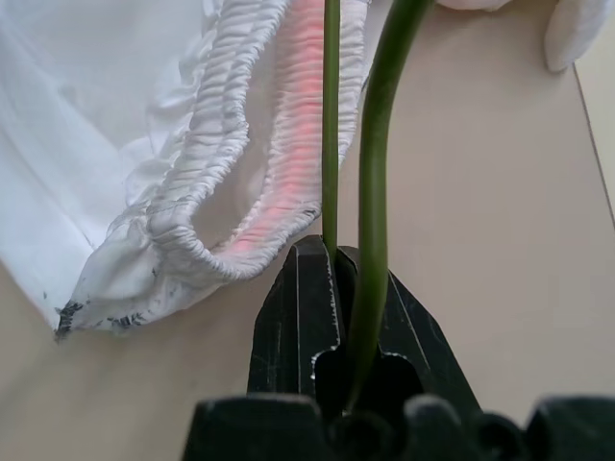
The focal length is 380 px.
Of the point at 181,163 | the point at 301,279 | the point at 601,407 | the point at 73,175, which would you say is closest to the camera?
the point at 601,407

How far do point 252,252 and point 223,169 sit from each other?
23 mm

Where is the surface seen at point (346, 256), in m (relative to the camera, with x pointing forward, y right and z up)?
(0.079, 0.009, -0.006)

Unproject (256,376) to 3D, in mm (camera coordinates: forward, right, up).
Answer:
(56, -7, -22)

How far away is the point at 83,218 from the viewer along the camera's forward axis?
135 mm

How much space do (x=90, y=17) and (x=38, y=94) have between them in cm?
4.1

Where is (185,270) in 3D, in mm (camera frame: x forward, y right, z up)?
(95, -29, -11)

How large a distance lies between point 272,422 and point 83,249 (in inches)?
4.36

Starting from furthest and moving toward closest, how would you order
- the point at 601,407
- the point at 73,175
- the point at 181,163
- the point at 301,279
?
1. the point at 73,175
2. the point at 181,163
3. the point at 301,279
4. the point at 601,407

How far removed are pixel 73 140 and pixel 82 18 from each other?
0.06 meters

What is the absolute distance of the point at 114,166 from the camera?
0.14m

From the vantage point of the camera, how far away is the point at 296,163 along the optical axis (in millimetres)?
112

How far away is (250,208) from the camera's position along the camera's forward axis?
4.48 inches

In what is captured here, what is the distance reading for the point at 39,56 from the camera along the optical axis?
0.15 metres

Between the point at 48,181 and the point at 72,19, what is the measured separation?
0.236 ft

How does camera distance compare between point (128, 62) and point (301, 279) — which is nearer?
point (301, 279)

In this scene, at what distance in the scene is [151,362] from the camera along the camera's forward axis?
12.9 centimetres

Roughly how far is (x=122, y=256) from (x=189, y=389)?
59 millimetres

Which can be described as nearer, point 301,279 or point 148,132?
point 301,279

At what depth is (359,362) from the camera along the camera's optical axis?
6.0cm

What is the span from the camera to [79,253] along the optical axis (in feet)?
0.42

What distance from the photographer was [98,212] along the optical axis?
5.40 inches

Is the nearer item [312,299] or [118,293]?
[312,299]
